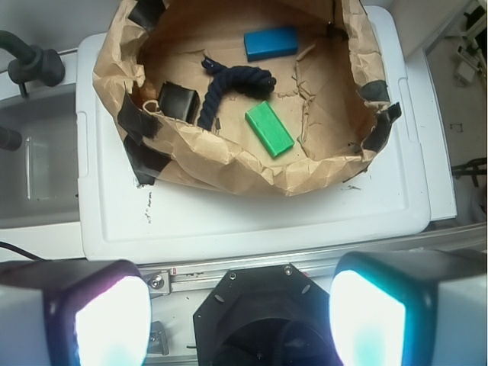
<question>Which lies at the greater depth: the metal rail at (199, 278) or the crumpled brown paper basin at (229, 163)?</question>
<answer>The metal rail.</answer>
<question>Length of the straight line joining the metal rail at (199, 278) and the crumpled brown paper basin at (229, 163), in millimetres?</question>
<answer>About 168 millimetres.</answer>
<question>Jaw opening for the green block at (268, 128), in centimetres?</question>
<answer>About 3.2 centimetres.</answer>
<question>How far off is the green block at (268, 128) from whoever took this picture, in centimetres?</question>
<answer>About 28.5 centimetres.</answer>
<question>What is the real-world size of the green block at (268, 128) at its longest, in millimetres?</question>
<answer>About 63 millimetres.</answer>
